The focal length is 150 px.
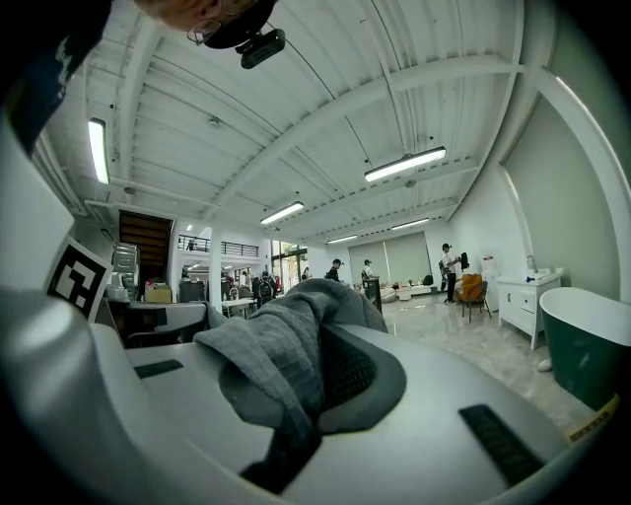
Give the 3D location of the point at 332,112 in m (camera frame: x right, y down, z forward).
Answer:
(0.138, -1.306, 1.179)

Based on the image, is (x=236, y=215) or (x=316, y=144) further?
(x=236, y=215)

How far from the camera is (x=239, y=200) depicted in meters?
2.873

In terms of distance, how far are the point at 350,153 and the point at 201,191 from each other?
2.745 meters

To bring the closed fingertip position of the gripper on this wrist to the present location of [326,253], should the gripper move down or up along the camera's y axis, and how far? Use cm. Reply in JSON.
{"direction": "down", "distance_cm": 20.7}

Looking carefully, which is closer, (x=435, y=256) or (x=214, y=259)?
(x=214, y=259)

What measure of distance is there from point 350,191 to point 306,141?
61.13 inches

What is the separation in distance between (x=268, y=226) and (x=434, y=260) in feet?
17.926

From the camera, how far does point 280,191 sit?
2.793m

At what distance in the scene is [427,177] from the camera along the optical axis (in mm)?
2226

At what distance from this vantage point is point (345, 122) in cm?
144.7

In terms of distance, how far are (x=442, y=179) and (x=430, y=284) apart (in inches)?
140.77

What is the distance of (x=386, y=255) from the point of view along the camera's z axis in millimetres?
5019

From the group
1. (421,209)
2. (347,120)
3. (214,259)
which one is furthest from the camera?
(421,209)

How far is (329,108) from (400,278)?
5.200 metres

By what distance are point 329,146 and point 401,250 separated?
428.2 cm

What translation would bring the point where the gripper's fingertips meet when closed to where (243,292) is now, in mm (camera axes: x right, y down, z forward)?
(-2266, 1346, 4002)

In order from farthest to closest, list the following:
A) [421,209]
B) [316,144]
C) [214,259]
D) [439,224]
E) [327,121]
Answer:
[439,224] > [421,209] > [214,259] > [316,144] > [327,121]

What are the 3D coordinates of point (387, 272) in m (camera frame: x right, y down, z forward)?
(2.444, 0.946, 4.962)

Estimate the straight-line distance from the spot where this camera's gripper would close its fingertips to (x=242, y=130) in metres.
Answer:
2.096

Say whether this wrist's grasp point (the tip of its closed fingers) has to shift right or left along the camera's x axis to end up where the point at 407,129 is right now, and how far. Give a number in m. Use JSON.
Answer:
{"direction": "right", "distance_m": 1.163}

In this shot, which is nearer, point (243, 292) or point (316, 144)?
point (316, 144)

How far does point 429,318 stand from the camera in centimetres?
265.9

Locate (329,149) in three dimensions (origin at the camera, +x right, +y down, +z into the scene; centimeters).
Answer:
(15.4, -133.9, 186.4)

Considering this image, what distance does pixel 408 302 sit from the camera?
14.600 ft

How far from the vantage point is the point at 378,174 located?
1.913 meters

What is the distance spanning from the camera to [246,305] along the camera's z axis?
3.278 metres
